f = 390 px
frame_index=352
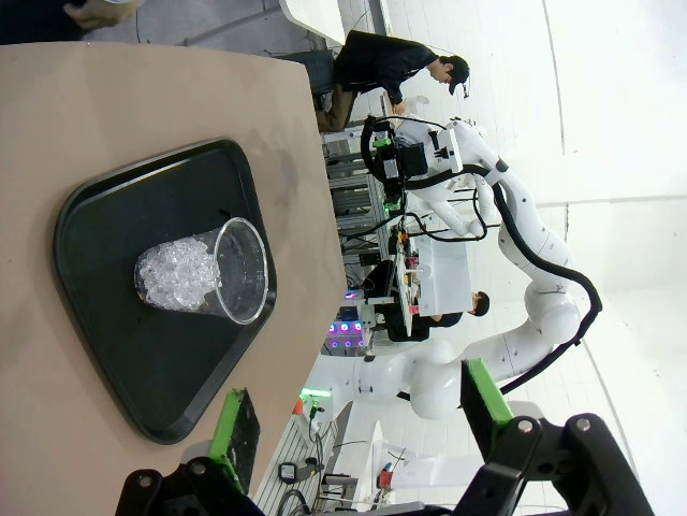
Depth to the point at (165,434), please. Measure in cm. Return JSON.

{"result_cm": 34.3}

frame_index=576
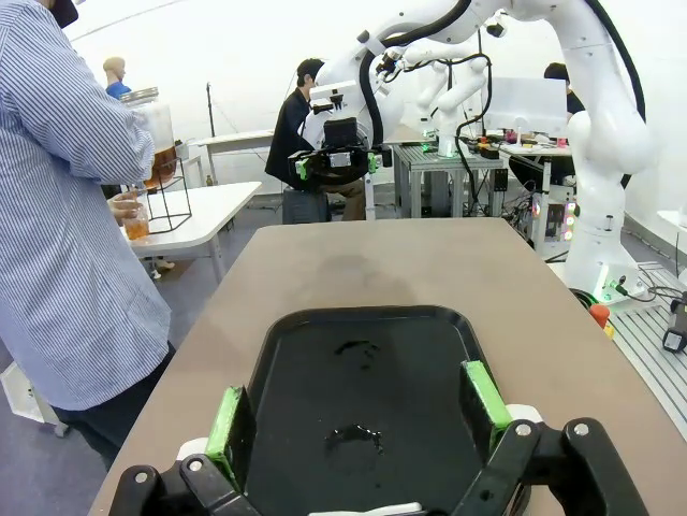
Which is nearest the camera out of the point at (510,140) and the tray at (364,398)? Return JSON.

{"result": "tray at (364,398)"}

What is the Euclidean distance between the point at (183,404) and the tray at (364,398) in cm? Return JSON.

{"result_cm": 20.5}

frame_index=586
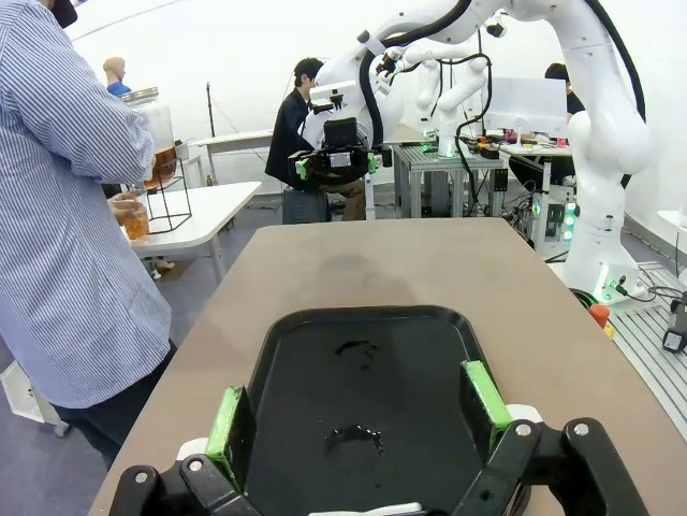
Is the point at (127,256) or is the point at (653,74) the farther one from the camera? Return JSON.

{"result": "point at (653,74)"}

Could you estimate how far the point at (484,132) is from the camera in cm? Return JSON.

{"result_cm": 265.4}

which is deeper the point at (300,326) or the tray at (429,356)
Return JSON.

{"result": "point at (300,326)"}

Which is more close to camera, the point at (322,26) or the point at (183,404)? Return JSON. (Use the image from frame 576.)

{"result": "point at (183,404)"}

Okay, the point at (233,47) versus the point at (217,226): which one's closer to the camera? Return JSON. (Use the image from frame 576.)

{"result": "point at (217,226)"}

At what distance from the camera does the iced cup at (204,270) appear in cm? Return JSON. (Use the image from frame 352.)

{"result_cm": 29.8}

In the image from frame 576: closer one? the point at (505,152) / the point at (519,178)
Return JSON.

{"result": "point at (505,152)"}

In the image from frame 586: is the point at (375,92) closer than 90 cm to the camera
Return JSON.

{"result": true}

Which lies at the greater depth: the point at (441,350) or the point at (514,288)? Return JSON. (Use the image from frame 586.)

{"result": "point at (514,288)"}

